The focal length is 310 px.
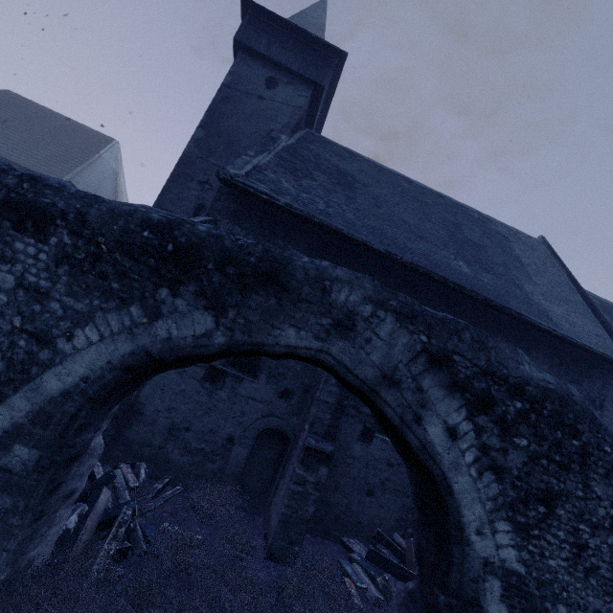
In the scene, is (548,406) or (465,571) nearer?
(465,571)

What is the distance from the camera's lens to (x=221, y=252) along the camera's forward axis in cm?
374

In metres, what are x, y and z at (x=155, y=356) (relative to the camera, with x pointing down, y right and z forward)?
(0.57, -1.72, 3.50)

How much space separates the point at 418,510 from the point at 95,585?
3.90 m

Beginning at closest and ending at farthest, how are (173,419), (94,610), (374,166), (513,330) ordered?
(94,610) → (173,419) → (513,330) → (374,166)

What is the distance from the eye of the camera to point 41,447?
3230mm

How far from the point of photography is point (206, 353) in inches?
140

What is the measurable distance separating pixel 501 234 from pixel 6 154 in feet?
77.6

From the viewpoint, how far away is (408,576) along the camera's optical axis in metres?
6.23

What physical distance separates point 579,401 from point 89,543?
6.58m

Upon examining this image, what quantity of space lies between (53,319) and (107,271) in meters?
0.78

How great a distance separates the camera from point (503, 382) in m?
3.78

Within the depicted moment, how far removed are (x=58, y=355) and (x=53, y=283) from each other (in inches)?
32.8

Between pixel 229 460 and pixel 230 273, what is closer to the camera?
pixel 230 273

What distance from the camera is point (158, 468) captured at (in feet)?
22.8

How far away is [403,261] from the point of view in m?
8.13

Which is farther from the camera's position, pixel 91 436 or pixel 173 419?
pixel 173 419

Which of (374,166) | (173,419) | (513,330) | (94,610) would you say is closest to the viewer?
(94,610)

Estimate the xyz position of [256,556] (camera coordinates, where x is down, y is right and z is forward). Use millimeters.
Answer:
(4382, -883, 5383)

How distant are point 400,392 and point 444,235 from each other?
29.8 feet

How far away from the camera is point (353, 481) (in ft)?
25.1

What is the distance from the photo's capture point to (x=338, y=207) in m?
9.39

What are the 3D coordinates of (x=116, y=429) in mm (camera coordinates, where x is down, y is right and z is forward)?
(2761, -4265, 6875)
